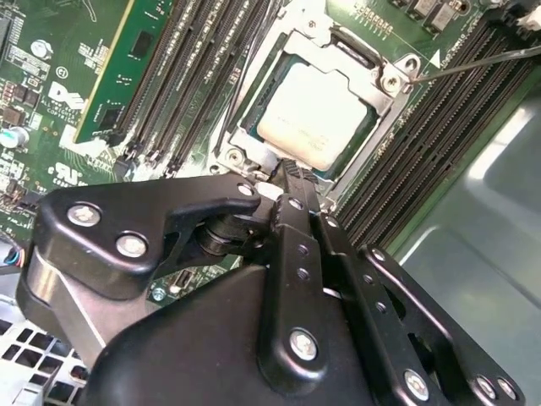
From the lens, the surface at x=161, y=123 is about 0.162 m away.
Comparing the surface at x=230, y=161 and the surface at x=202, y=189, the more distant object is the surface at x=230, y=161.
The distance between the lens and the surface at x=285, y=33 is 0.150 m.
